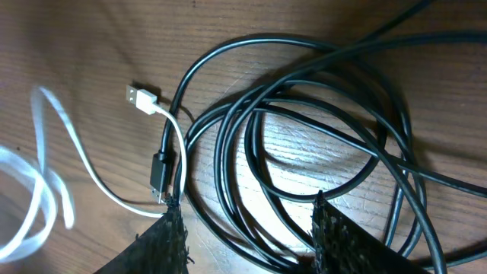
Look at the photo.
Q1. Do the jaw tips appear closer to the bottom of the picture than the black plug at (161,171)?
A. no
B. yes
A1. B

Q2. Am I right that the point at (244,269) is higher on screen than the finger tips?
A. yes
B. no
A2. B

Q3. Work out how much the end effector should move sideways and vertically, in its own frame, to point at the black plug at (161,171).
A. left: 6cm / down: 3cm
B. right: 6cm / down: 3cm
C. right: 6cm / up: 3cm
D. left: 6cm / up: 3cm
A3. A

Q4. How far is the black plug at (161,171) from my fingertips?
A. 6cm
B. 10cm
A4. B

